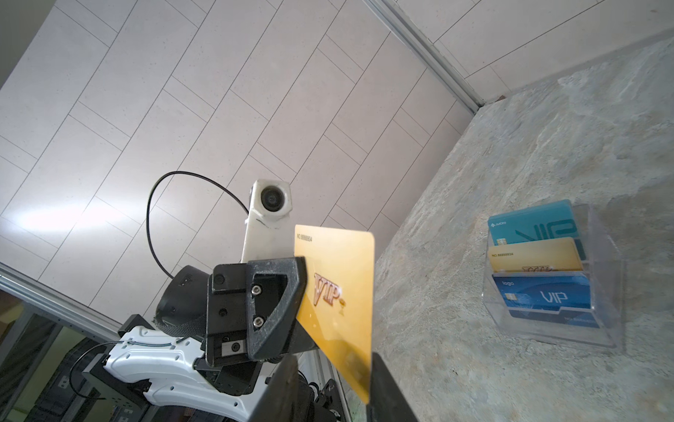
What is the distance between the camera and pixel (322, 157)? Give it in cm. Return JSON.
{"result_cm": 69.5}
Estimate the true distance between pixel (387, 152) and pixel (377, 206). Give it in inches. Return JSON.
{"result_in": 5.7}
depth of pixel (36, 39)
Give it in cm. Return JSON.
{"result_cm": 53.8}
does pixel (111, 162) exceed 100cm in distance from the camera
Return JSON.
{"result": false}
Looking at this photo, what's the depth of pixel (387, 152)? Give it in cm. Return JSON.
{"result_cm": 73.1}
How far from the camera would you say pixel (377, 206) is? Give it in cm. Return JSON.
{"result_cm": 74.0}
